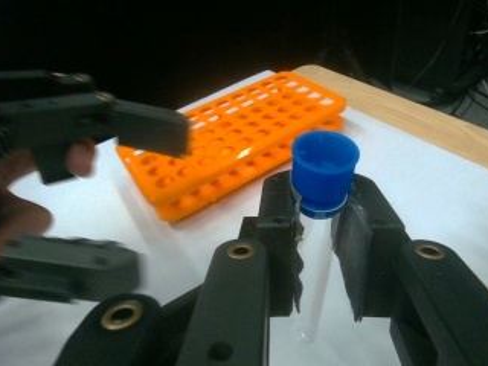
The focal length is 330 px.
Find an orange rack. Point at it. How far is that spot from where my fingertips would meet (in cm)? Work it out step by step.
Where the fingertips would meet: pixel (309, 201), depth ≈ 11.2 cm
Orange rack: pixel (250, 144), depth ≈ 33.6 cm
Forward = object depth - fingertip depth = 33.6 - 11.2 = 22.4 cm
Right of the fingertips ≈ -4.1 cm
Down from the fingertips ≈ -4.5 cm
Total distance = √(forward² + right² + down²) = √(22.4² + (-4.1)² + (-4.5)²) = 23.2 cm
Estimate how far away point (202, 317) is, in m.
0.047
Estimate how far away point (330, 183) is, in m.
0.071
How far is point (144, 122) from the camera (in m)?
0.171
